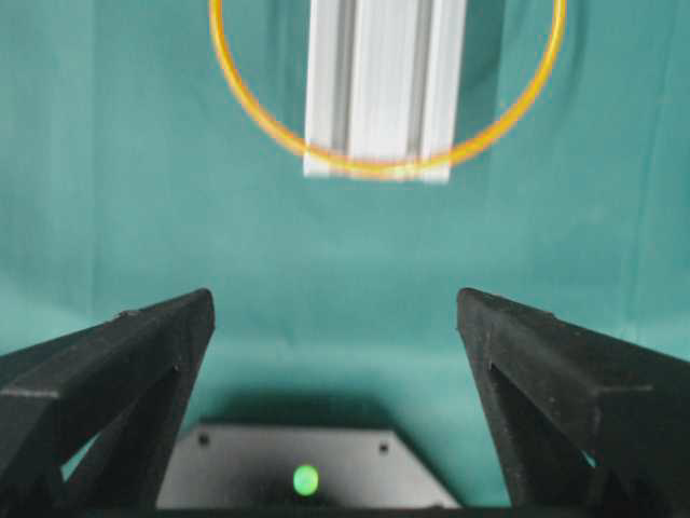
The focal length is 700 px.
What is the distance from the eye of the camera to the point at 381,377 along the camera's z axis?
36.7 cm

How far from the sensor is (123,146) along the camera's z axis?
32.2 centimetres

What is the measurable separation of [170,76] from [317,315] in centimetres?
13.5

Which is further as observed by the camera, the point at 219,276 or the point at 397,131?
the point at 219,276

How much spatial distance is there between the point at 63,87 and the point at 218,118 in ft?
0.23

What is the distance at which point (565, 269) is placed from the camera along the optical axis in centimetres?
35.2

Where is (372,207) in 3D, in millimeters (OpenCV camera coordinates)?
(16, -30, 341)

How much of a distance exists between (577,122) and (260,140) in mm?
149

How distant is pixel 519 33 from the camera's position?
1.022 feet

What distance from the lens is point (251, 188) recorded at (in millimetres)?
334

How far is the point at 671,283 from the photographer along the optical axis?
1.167 ft

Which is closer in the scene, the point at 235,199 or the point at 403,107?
the point at 403,107

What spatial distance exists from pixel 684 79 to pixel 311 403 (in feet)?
0.78

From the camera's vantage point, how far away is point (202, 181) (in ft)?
1.08

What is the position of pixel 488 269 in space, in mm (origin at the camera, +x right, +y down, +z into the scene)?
(75, 0, 352)

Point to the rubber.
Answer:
(377, 166)

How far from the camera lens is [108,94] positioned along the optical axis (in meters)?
0.31
